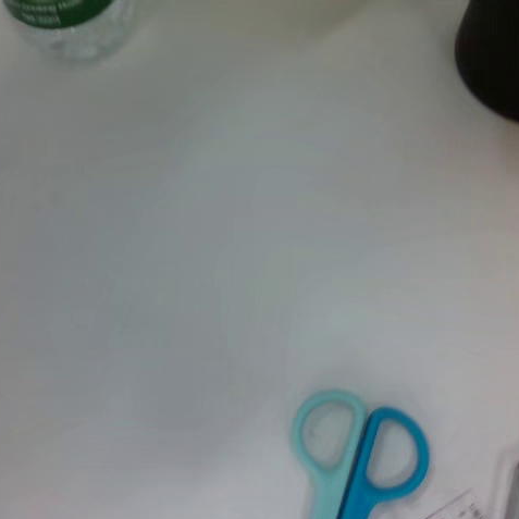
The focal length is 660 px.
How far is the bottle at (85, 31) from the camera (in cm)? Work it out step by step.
True size ≈ 5.2 cm
Opposite edges: (21, 31), (128, 31)
Size in pixels = 128 − 21 = 107 px
Depth = focal length × true size ÷ size in pixels = 660 × 5.2 ÷ 107 = 32.1 cm
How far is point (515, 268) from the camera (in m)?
0.280
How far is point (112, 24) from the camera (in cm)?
33.0
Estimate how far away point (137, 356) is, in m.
0.280
